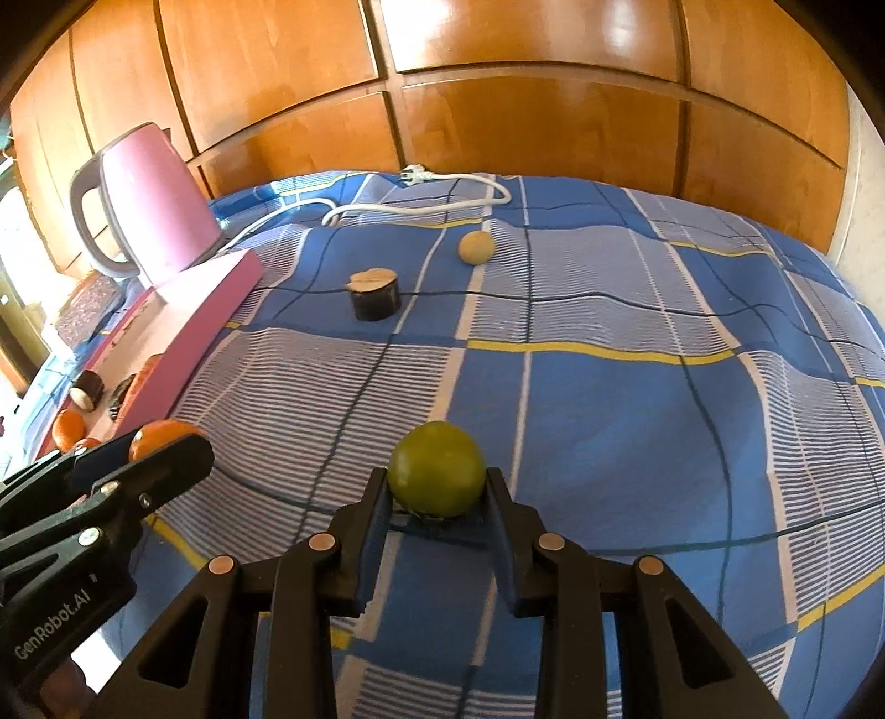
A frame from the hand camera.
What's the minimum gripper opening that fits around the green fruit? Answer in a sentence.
The real width of the green fruit is roughly 0.031 meters.
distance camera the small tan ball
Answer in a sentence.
From the lens, the small tan ball is about 0.232 meters away.
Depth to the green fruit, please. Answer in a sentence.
The z-distance from the camera to the green fruit is 0.102 meters.
